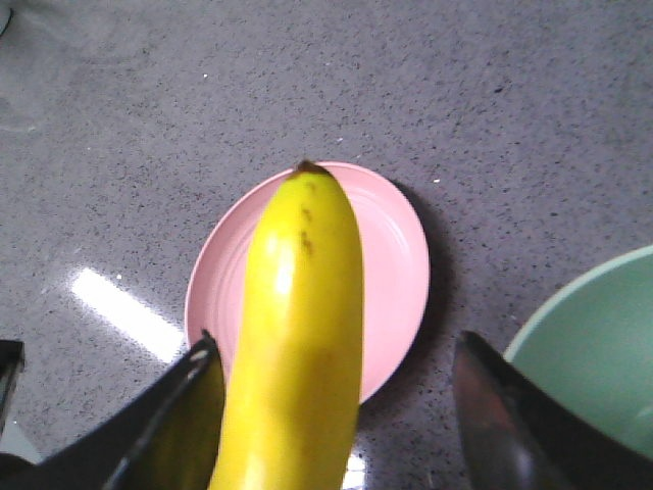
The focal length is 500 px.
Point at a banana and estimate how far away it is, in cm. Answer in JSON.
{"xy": [291, 408], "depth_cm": 12.8}
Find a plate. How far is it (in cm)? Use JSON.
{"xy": [395, 250], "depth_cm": 34.6}
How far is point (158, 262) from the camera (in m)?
0.456
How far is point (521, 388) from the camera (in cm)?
8.7
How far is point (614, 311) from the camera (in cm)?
22.1
